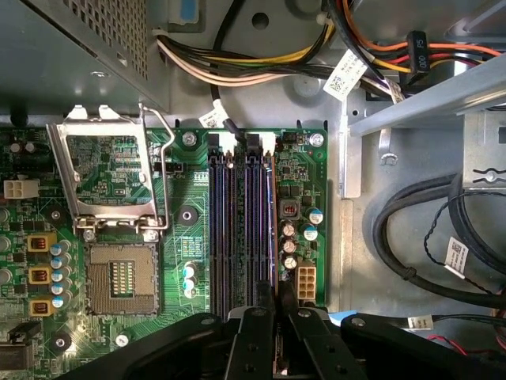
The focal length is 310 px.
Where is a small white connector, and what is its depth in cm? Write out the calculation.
Location: (306, 279)
Opposite edges: (305, 262), (305, 301)
Span in pixels = 301 - 262 = 39 px
Actual span ≈ 2.1 cm
Depth = focal length * actual span / span in pixels = 310 * 2.1 / 39 = 16.7 cm
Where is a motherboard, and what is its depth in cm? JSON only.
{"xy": [190, 262], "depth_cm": 18.0}
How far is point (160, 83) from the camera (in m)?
0.164
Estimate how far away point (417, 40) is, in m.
0.153
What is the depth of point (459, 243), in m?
0.195
